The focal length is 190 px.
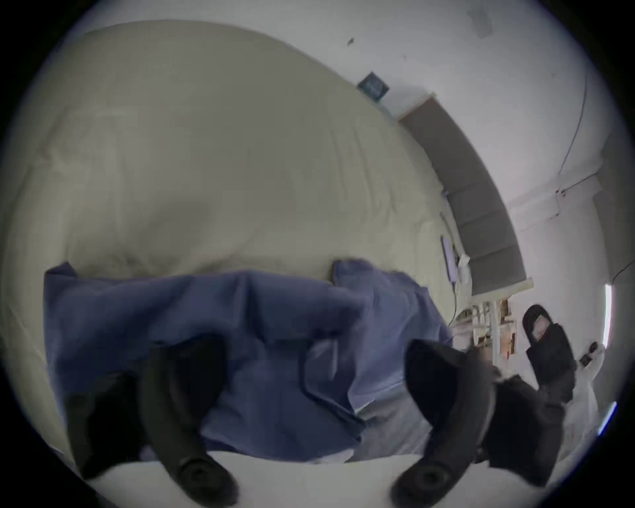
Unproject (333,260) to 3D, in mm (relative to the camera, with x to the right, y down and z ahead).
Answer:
(16, 6, 198)

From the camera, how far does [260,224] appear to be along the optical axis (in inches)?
6.04

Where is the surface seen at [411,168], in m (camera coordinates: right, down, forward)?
(0.318, -0.297, 0.547)

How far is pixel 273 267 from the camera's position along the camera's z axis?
5.95 inches

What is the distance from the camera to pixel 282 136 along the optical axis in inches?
7.90

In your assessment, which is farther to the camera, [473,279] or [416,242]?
[473,279]

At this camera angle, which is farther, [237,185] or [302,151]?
[302,151]

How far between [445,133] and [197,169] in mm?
1144

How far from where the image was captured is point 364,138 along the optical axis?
37.2cm

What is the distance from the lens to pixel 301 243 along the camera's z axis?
0.580 ft

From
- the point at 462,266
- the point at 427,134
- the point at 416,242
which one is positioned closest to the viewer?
the point at 416,242

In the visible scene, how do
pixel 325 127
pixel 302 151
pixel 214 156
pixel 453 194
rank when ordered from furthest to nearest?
1. pixel 453 194
2. pixel 325 127
3. pixel 302 151
4. pixel 214 156

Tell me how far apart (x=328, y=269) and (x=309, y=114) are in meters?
0.263

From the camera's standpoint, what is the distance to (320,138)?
25.4 cm

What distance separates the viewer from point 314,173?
8.59 inches

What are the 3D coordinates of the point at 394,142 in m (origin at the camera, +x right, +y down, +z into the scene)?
(0.269, -0.397, 0.547)

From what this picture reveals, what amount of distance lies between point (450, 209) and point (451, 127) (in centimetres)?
48.3

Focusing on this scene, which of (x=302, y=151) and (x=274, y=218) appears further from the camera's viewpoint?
(x=302, y=151)

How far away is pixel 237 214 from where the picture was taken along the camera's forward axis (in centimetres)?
14.1

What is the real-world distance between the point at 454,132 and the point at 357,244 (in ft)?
3.353

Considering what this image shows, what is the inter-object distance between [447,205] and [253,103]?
0.864 metres

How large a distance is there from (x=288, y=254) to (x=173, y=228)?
0.098m

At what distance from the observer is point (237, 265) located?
0.131m
